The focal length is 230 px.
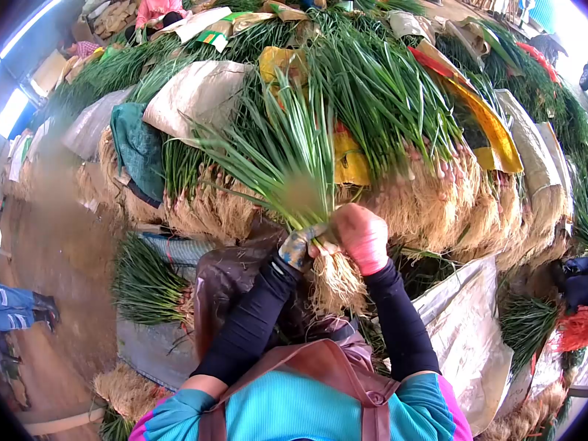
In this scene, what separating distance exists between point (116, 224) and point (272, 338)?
3.364 ft

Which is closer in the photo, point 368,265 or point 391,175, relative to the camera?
point 368,265

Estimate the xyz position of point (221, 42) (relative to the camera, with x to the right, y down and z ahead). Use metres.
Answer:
(-0.378, -0.908, 0.846)

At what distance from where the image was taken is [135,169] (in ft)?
1.959

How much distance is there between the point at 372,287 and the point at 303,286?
137 millimetres

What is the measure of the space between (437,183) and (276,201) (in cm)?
33.4

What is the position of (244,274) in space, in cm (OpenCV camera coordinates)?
(-9.5, 10.6, 42.6)

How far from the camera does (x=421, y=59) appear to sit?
47.9 centimetres

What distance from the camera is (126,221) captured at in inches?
36.06

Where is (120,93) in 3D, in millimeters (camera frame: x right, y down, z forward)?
(-994, -711, 845)

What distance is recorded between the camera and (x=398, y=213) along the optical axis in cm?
46.4

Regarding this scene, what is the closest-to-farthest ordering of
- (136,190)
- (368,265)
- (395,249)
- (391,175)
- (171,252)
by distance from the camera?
1. (368,265)
2. (391,175)
3. (395,249)
4. (136,190)
5. (171,252)

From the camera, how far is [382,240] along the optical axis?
36.1 centimetres

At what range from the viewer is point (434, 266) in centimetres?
72.2

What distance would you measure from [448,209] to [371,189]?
7.35 inches

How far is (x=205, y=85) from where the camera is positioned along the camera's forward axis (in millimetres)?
642

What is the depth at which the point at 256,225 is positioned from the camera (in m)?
0.534

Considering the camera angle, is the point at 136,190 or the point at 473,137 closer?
the point at 473,137

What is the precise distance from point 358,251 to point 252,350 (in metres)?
0.239

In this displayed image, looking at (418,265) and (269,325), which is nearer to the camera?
(269,325)

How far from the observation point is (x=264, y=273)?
381mm

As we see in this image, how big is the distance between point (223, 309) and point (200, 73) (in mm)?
796

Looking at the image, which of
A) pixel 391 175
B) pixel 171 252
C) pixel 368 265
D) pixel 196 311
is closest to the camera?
pixel 368 265
